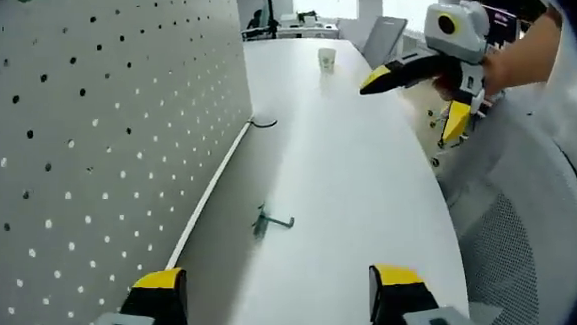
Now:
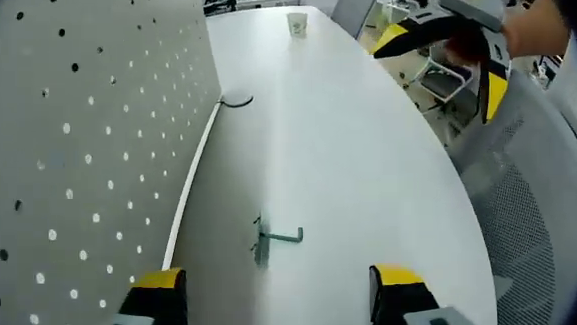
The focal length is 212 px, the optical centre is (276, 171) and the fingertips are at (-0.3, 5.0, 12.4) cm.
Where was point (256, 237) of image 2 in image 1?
[257, 218]
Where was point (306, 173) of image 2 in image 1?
[307, 179]
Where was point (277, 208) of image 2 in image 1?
[280, 198]
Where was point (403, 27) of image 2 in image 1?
[388, 68]
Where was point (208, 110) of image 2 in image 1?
[238, 128]
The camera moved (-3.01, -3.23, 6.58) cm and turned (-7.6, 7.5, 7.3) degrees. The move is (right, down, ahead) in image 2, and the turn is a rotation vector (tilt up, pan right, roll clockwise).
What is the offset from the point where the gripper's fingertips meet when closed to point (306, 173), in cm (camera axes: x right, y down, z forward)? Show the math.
Match in image 1: (307, 179)
Lens distortion: small
Without the rotation = (307, 179) rotated by (7.6, -7.5, -7.3) degrees = (278, 149)
Shift in x = 278 - 306 = -28 px
Pixels from centre = 278 - 276 = 2 px
Depth = (focal length * move right - pixels from centre * move ahead) / shift = (212 * (-3.01) - 2 * 6.58) / (-28) = (-638.12 - 13.16) / (-28) = -651.28 / (-28) = 23.3 cm
Right of the camera = (x - centre x) * depth / focal length = (306 - 276) * 23.3 / 212 = 3.3 cm
Down from the camera = (y - centre y) * depth / focal length = (173 - 171) * 23.3 / 212 = 0.2 cm
From the fingertips = (right, down, depth) - fingertips = (3.3, 0.2, 23.3) - (-0.3, 5.0, 12.4) = (3.6, -4.8, 10.9) cm
Between the fingers? no
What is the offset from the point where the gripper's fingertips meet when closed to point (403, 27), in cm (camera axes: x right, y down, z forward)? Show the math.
Match in image 1: (388, 68)
Lens distortion: too large to triangulate
Estimated depth ~ 14.3 cm
Right of the camera ~ 12.5 cm
Down from the camera ~ -14.1 cm
From the fingertips = (right, down, depth) - fingertips = (12.5, -14.1, 14.3) - (-0.3, 5.0, 12.4) = (12.8, -19.1, 1.9) cm
Between the fingers? no
